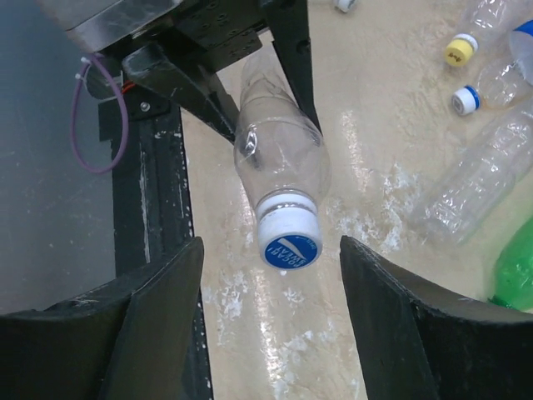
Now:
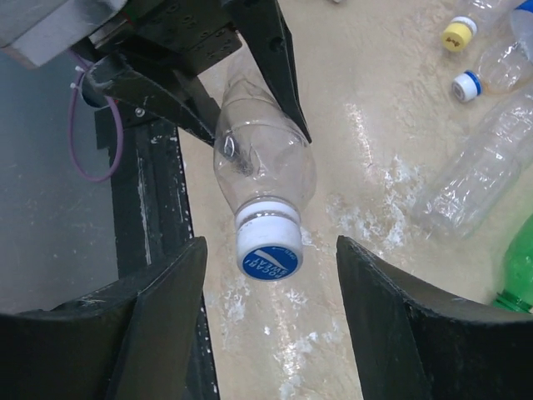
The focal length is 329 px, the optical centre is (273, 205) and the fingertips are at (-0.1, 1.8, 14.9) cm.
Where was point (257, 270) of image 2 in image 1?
[278, 258]
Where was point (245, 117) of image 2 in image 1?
[267, 113]
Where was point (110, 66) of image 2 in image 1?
[147, 56]
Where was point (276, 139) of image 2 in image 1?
[297, 136]
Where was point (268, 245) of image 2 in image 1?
[292, 233]
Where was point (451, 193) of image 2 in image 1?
[449, 201]
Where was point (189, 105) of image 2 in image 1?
[212, 99]
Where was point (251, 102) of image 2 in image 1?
[273, 100]
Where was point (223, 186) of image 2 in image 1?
[244, 178]
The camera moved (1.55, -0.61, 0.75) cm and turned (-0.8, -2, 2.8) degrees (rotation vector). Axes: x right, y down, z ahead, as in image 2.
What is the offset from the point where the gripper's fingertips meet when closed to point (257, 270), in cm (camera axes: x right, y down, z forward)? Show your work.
In image 1: (278, 258)
Lens distortion: small
Corrected for the turn = (278, 258) rotated by (0.8, 2, -2.8) degrees = (292, 253)
Disparity in x = 292 - 257 = 35 px
Pixels from centre = 292 - 273 = 19 px
Depth = (focal length × move right - pixels from centre × move ahead) / disparity = (329 × 1.55 - 19 × 0.75) / 35 = (509.95 - 14.25) / 35 = 495.7 / 35 = 14.2 cm
Right of the camera = (x - centre x) × depth / focal length = (257 - 273) × 14.2 / 329 = -0.7 cm
Down from the camera = (y - centre y) × depth / focal length = (270 - 205) × 14.2 / 329 = 2.8 cm
Offset = (right, down, depth) - fingertips = (-0.7, 2.8, 14.2) - (-0.1, 1.8, 14.9) = (-0.6, 1.0, -0.7) cm
Between the fingers? yes
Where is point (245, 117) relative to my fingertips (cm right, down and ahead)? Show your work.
In image 1: (267, 113)
Lens distortion: small
Corrected for the turn = (267, 113) rotated by (0.8, 2, -2.8) degrees = (274, 108)
Disparity in x = 274 - 245 = 29 px
Pixels from centre = 274 - 273 = 1 px
Depth = (focal length × move right - pixels from centre × move ahead) / disparity = (329 × 1.55 - 1 × 0.75) / 29 = (509.95 - 0.75) / 29 = 509.2 / 29 = 17.6 cm
Right of the camera = (x - centre x) × depth / focal length = (245 - 273) × 17.6 / 329 = -1.5 cm
Down from the camera = (y - centre y) × depth / focal length = (117 - 205) × 17.6 / 329 = -4.7 cm
Offset = (right, down, depth) - fingertips = (-1.5, -4.7, 17.6) - (-0.1, 1.8, 14.9) = (-1.4, -6.5, 2.7) cm
Between the fingers? no
